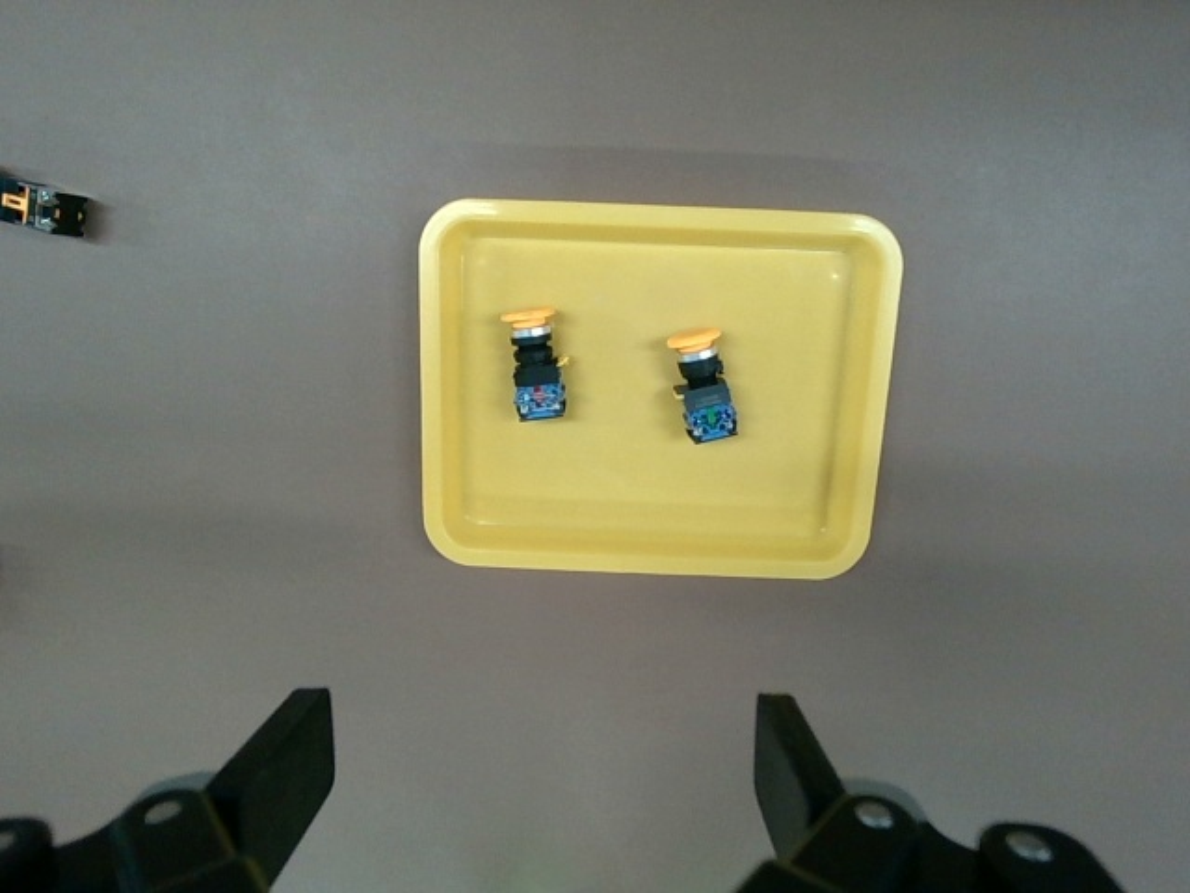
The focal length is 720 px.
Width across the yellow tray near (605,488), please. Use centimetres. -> It measures about 33.2cm.
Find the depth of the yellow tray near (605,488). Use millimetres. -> Looks like 558mm.
